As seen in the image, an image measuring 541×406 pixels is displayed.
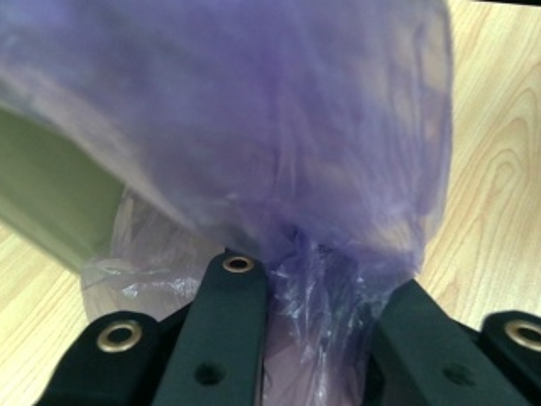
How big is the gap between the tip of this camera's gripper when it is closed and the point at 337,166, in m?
0.024

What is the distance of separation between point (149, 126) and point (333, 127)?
0.057 metres

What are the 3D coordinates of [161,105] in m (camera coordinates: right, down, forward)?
(-0.032, -0.028, 0.105)

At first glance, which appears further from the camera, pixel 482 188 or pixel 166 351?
pixel 482 188

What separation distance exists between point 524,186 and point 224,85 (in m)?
0.228

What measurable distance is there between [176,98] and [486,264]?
0.199m

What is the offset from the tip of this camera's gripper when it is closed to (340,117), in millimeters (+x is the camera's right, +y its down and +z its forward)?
(18, -35, 6)

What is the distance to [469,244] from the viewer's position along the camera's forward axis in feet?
0.742

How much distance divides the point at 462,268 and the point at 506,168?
0.091 meters

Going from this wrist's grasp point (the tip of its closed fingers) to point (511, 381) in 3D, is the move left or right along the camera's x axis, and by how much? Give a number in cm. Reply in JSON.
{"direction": "right", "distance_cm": 2.9}

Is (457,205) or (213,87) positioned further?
(457,205)

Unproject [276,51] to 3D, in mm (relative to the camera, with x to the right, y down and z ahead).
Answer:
(2, -50, 122)

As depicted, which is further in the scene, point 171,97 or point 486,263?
point 486,263

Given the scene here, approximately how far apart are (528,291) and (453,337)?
0.190m

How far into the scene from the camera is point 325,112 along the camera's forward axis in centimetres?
12.0

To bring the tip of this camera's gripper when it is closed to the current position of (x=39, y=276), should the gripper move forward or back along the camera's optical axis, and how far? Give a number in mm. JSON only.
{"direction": "forward", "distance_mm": 132}

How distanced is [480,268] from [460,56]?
223 mm

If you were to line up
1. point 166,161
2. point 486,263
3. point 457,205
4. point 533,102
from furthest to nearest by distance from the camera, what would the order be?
point 533,102, point 457,205, point 486,263, point 166,161

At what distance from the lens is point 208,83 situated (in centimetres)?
11.1

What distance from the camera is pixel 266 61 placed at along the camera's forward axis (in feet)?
0.395

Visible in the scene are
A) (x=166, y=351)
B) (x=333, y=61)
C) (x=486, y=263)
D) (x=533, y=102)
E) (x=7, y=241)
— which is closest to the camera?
(x=166, y=351)

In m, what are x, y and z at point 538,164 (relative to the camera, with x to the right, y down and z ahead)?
(0.183, -0.026, 0.258)

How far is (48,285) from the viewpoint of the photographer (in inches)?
9.50

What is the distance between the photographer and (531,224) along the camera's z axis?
9.07 inches

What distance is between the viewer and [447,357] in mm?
51

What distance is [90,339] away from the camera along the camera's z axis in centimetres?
5.5

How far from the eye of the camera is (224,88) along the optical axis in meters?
0.113
